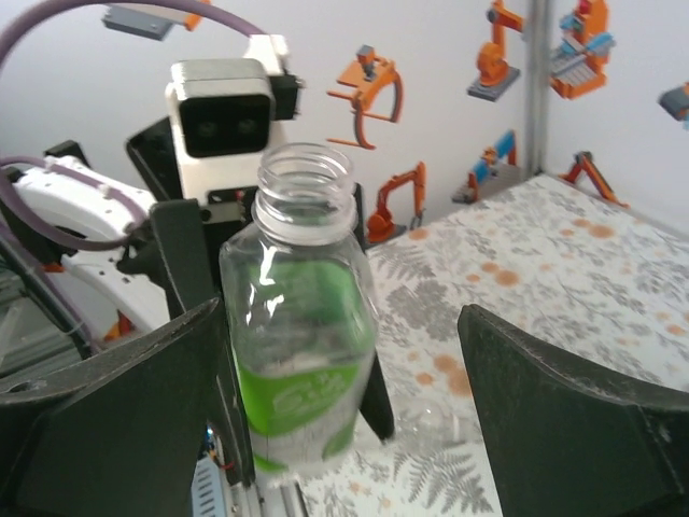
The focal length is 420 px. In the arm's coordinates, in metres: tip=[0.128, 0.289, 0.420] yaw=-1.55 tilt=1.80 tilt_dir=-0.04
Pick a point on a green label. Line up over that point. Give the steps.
Green label: pixel (299, 394)
Where the gripper would land: (341, 311)
Error right in the image ~ -0.019 m
Error up in the image ~ -0.019 m
Image right, in the arm's axes = (cos(yaw), sin(yaw)) = (cos(-1.55), sin(-1.55)) = (0.021, -1.000)
Image up, in the arm's axes = (-sin(yaw), cos(yaw)) = (1.000, 0.021)
Move = error right * image right + error up * image up = -0.019 * (0.021, -1.000) + (-0.019) * (1.000, 0.021) = (-0.019, 0.019) m
New position = tip + move = (0.128, 0.289) + (-0.019, 0.019) = (0.109, 0.308) m
Length of the move = sqrt((-0.019)**2 + 0.019**2) = 0.027 m
Lined up before the move (within 0.02 m)? 0.027 >= 0.02, so no
